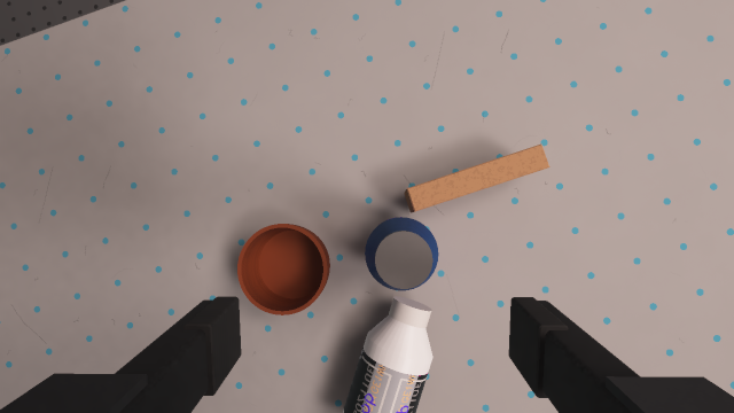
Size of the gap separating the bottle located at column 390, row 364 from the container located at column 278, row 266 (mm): 47
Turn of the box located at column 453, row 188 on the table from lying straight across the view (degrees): 18
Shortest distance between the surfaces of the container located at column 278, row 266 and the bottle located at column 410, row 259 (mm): 32
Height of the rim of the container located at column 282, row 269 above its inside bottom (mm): 33
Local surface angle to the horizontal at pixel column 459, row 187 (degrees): 0
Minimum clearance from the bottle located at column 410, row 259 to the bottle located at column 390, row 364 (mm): 16
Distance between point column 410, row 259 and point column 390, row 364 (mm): 108
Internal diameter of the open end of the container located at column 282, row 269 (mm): 62
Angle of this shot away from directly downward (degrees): 4
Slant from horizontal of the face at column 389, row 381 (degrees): 5
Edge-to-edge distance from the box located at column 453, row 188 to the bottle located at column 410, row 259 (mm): 6
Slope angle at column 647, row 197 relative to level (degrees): 0
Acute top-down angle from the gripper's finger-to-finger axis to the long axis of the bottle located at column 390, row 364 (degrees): 72
